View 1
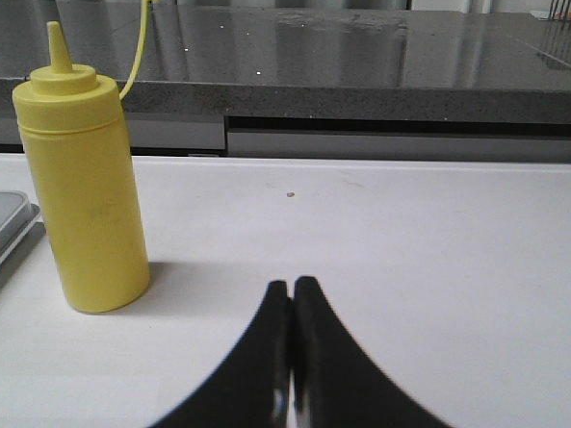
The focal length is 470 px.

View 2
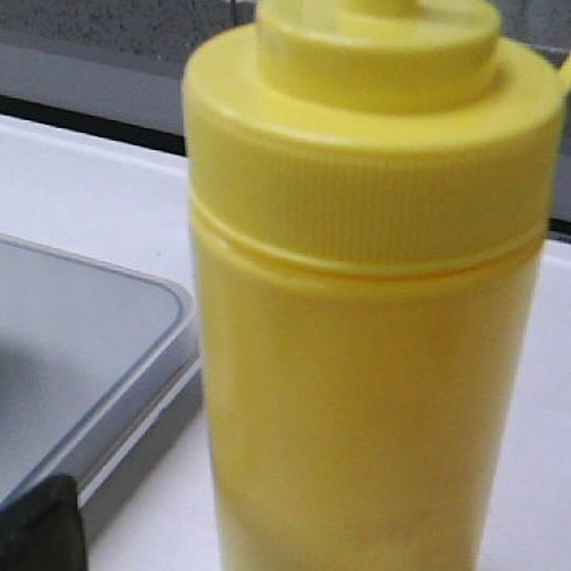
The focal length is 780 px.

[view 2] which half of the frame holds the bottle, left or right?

right

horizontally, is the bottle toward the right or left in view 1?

left

